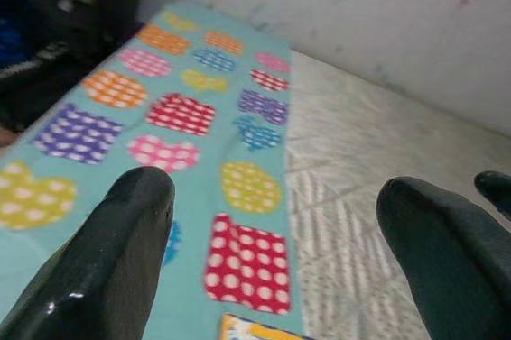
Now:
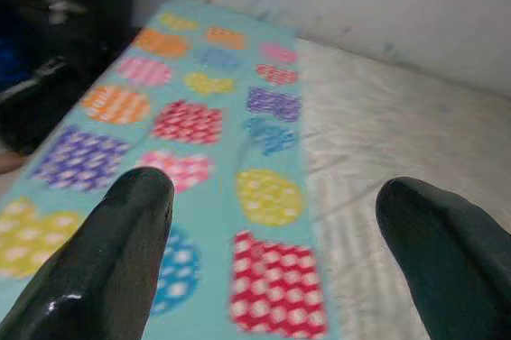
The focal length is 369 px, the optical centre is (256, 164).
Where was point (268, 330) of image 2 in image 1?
[237, 301]
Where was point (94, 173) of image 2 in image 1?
[89, 148]
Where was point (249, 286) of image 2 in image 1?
[223, 261]
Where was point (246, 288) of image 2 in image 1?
[220, 263]
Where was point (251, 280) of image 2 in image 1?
[225, 257]
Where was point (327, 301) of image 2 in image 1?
[293, 284]
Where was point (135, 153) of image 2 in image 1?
[130, 135]
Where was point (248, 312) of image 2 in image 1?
[220, 283]
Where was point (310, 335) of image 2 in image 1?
[274, 310]
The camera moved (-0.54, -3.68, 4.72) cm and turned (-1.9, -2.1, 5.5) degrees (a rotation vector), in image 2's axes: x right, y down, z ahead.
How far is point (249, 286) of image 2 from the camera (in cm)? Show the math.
Same point in image 1: (223, 261)
Lens distortion: small
With the camera's turn undone = (223, 261) rotated by (1.9, 2.1, -5.5) degrees = (246, 250)
Shift in y = 250 - 286 = -36 px
Pixels from centre = 250 - 164 = 86 px
Depth = (focal length * move down - pixels from centre * move ahead) / shift = (369 * (-3.68) - 86 * 4.72) / (-36) = (-1357.92 - 405.92) / (-36) = -1763.84 / (-36) = 49.0 cm
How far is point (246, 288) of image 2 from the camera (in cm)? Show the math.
Same point in image 1: (220, 263)
Lens distortion: small
With the camera's turn undone = (220, 263) rotated by (1.9, 2.1, -5.5) degrees = (243, 252)
Shift in y = 252 - 288 = -36 px
Pixels from centre = 252 - 164 = 88 px
Depth = (focal length * move down - pixels from centre * move ahead) / shift = (369 * (-3.68) - 88 * 4.72) / (-36) = (-1357.92 - 415.36) / (-36) = -1773.28 / (-36) = 49.3 cm
